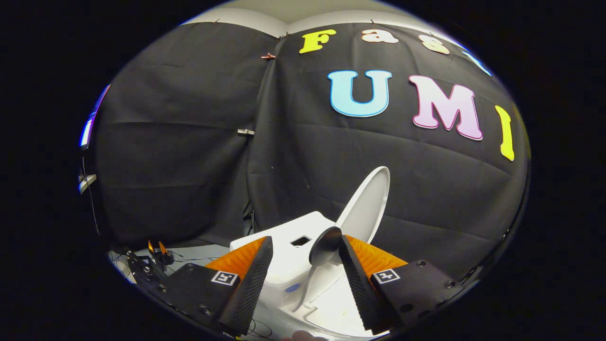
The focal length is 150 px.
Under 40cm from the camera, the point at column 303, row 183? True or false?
false
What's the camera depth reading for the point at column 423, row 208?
~52.6cm
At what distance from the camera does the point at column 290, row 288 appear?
~24.6cm
